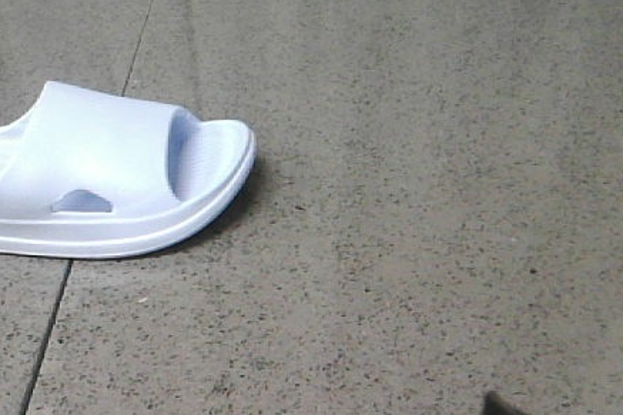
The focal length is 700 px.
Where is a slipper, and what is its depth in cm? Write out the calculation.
Pixel: (97, 174)
Edge pixels: (37, 253), (50, 81)
Apparent span = √((50 - 37)² + (253 - 81)²) = 172 px
Physical span ≈ 9.8 cm
Depth = focal length · physical span / apparent span = 700 · 9.8 / 172 = 39.9 cm
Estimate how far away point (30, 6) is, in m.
0.633
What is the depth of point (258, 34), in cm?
56.6
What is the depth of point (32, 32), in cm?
59.2
